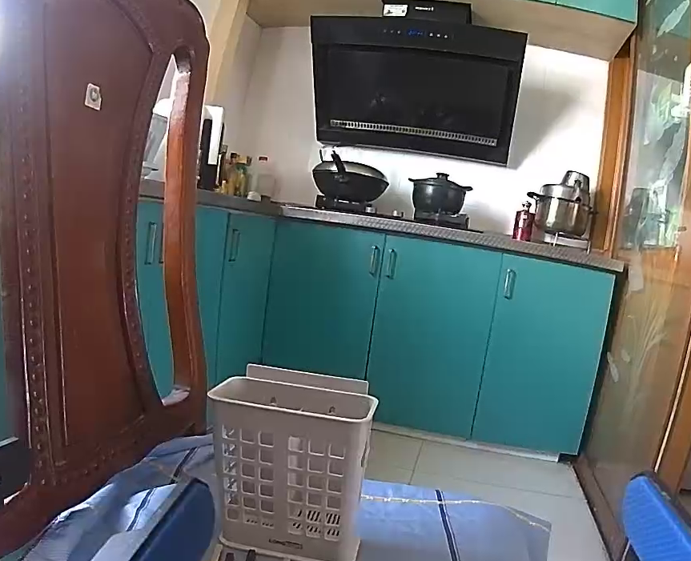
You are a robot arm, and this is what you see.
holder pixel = (291, 468)
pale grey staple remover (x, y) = No pale grey staple remover in view
